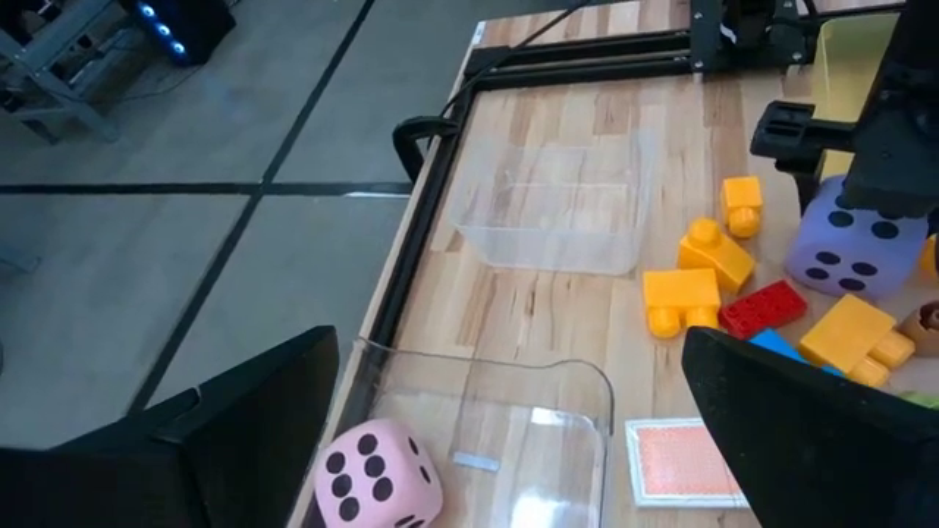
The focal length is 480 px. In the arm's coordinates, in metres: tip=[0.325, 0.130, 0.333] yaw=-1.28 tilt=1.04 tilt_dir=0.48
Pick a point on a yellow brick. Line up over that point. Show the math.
Yellow brick: pixel (709, 250)
Where the gripper would land: below the image
Error right in the image ≈ 0.127 m
Error up in the image ≈ 0.233 m
Image right, in the arm's axes = (cos(yaw), sin(yaw)) = (cos(-1.28), sin(-1.28)) = (0.287, -0.958)
Image up, in the arm's axes = (-sin(yaw), cos(yaw)) = (0.958, 0.287)
Move = error right * image right + error up * image up = 0.127 * (0.287, -0.958) + 0.233 * (0.958, 0.287) = (0.260, -0.055) m
Goal = tip + move = (0.325, 0.130) + (0.260, -0.055) = (0.585, 0.075) m
Length of the move = sqrt(0.260^2 + (-0.055)^2) = 0.266 m
Already lined up (within 0.02 m)? 0.266 >= 0.02, so no
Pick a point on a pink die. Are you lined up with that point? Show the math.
Pink die: pixel (376, 483)
Where the gripper would land: below the image
Error right in the image ≈ -0.169 m
Error up in the image ≈ 0.041 m
Image right, in the arm's axes = (cos(yaw), sin(yaw)) = (cos(-1.28), sin(-1.28)) = (0.287, -0.958)
Image up, in the arm's axes = (-sin(yaw), cos(yaw)) = (0.958, 0.287)
Move = error right * image right + error up * image up = -0.169 * (0.287, -0.958) + 0.041 * (0.958, 0.287) = (-0.009, 0.174) m
Goal = tip + move = (0.325, 0.130) + (-0.009, 0.174) = (0.316, 0.304) m
Length of the move = sqrt((-0.009)^2 + 0.174^2) = 0.174 m
Lined up (within 0.02 m)? 0.174 >= 0.02, so no
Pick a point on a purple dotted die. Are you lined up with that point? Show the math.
Purple dotted die: pixel (856, 248)
Where the gripper would land: below the image
Error right in the image ≈ 0.218 m
Error up in the image ≈ 0.184 m
Image right, in the arm's axes = (cos(yaw), sin(yaw)) = (cos(-1.28), sin(-1.28)) = (0.287, -0.958)
Image up, in the arm's axes = (-sin(yaw), cos(yaw)) = (0.958, 0.287)
Move = error right * image right + error up * image up = 0.218 * (0.287, -0.958) + 0.184 * (0.958, 0.287) = (0.239, -0.156) m
Goal = tip + move = (0.325, 0.130) + (0.239, -0.156) = (0.564, -0.026) m
Length of the move = sqrt(0.239^2 + (-0.156)^2) = 0.285 m
Lined up (within 0.02 m)? 0.285 >= 0.02, so no
